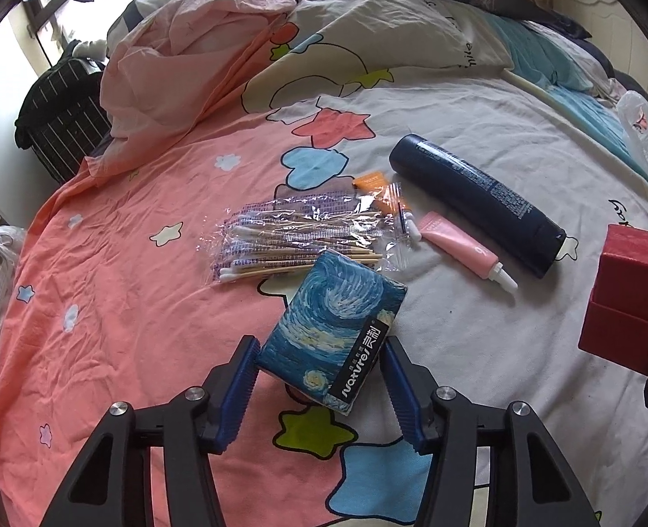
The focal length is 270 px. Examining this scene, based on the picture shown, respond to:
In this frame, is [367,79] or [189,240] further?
[367,79]

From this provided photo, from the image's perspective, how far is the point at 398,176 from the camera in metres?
0.195

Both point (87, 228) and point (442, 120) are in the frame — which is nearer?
point (442, 120)

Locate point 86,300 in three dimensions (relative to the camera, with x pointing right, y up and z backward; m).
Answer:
(-0.235, -0.034, -0.191)

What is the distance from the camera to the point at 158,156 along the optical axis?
30.4 cm

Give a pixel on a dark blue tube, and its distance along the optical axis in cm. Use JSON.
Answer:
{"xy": [475, 200], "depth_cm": 14.5}

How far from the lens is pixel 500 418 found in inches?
2.46

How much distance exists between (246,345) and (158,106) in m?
0.365

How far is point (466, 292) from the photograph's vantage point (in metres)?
0.137

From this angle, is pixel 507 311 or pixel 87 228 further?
pixel 87 228

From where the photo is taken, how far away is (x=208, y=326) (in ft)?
0.500

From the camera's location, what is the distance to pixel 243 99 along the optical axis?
32.0 centimetres

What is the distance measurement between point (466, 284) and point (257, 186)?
17.6cm

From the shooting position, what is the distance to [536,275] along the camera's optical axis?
123 mm

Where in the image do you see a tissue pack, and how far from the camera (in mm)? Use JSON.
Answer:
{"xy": [334, 319], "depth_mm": 111}

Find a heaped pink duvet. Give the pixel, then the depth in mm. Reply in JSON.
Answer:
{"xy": [189, 68], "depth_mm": 265}

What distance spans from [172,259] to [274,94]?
0.278 meters

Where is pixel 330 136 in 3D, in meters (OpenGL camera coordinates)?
(0.007, 0.123, -0.243)

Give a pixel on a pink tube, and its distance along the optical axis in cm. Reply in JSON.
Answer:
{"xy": [457, 246], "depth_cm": 14.6}

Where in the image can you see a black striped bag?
[61,116]

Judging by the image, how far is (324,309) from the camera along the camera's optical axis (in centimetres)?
11.4

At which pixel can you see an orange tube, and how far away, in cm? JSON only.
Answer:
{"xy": [378, 187], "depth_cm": 18.7}

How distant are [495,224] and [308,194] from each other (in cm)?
13.3
